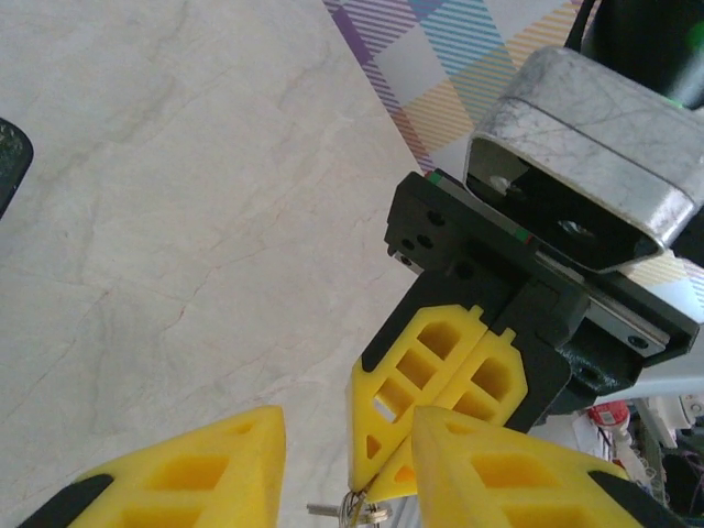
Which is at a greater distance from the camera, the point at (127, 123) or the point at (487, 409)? the point at (127, 123)
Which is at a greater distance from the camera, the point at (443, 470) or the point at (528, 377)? the point at (528, 377)
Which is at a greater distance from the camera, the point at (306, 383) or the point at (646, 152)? the point at (306, 383)
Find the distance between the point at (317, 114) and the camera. 51.1 cm
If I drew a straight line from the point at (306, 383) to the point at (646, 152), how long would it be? 34.8 cm
